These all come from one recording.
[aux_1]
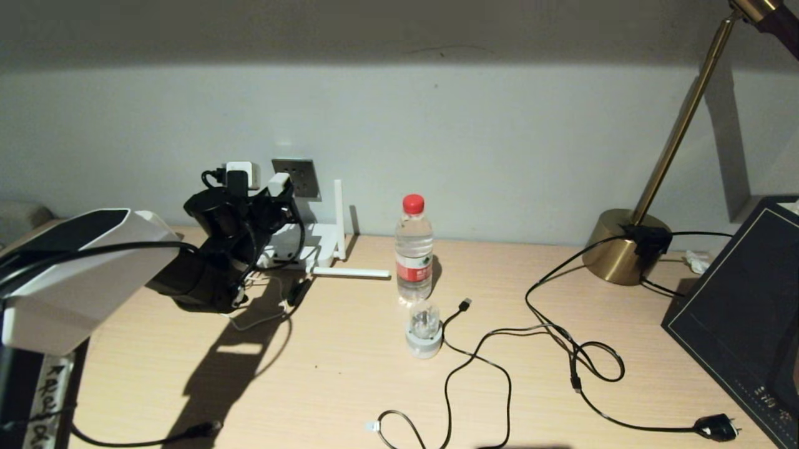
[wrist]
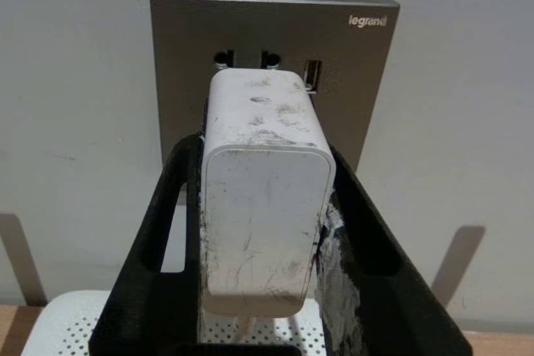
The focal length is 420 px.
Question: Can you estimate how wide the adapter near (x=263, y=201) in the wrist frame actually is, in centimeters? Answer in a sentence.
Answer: The real-world width of the adapter near (x=263, y=201) in the wrist frame is close to 3.0 cm.

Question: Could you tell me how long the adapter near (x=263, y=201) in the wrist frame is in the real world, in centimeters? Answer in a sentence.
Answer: The true length of the adapter near (x=263, y=201) in the wrist frame, not its pixel size, is 7.0 cm.

